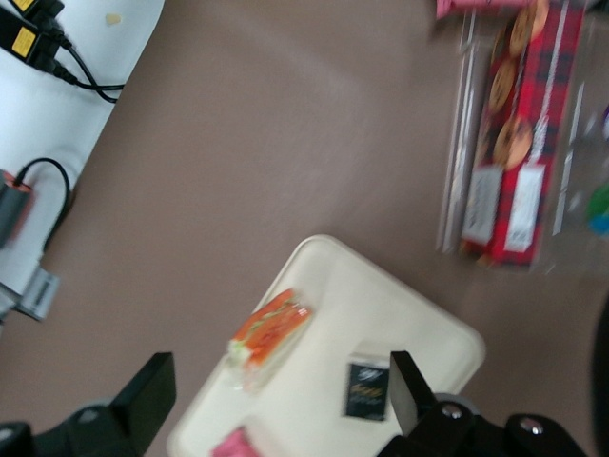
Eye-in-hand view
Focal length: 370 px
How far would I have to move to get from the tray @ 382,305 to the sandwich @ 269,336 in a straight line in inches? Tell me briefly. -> Roughly 5.8 in in a straight line.
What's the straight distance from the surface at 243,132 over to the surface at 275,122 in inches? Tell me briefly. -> About 1.7 in.
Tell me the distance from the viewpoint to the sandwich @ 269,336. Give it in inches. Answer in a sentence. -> It's 15.7 in away.
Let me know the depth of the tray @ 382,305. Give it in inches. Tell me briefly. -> About 18.0 in from the camera.
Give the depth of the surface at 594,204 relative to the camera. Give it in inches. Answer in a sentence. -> Its depth is about 13.1 in.
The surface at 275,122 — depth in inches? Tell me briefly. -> About 17.9 in.
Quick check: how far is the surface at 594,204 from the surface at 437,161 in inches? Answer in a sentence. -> I get 6.3 in.
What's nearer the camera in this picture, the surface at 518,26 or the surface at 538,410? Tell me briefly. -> The surface at 518,26, I think.
